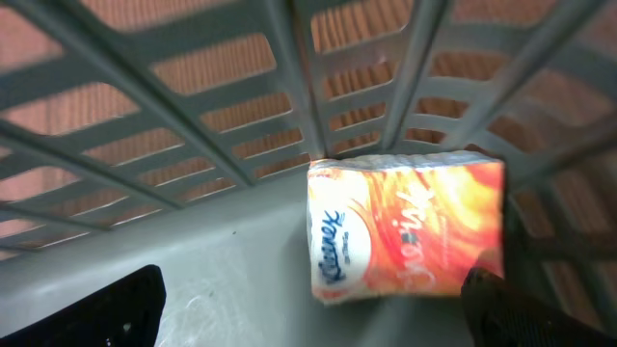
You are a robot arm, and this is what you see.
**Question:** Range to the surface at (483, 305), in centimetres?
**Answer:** 8.4 cm

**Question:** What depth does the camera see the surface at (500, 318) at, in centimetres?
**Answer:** 7.6 cm

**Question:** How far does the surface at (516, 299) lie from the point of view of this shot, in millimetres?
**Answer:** 72 mm

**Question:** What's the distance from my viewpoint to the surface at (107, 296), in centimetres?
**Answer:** 7.3 cm

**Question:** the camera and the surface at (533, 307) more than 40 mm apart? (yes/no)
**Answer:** yes

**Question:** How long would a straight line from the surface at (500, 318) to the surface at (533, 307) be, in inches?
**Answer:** 0.4 in

